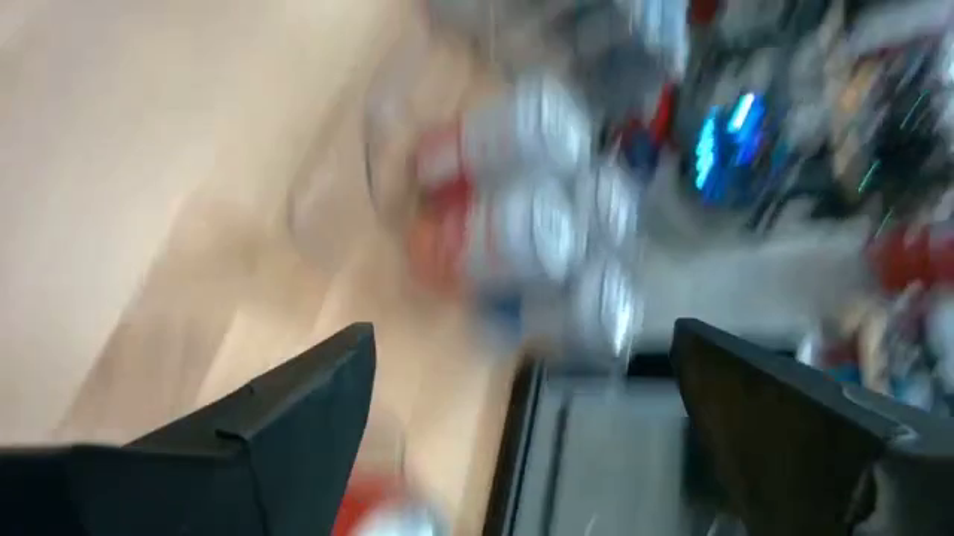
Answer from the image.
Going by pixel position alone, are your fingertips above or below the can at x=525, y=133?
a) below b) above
a)
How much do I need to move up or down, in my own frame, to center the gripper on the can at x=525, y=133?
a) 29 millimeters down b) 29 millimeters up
b)
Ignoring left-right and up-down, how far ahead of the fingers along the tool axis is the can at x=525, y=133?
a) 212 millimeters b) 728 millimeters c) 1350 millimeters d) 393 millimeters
a)
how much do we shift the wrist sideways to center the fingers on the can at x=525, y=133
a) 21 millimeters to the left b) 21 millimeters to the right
b)
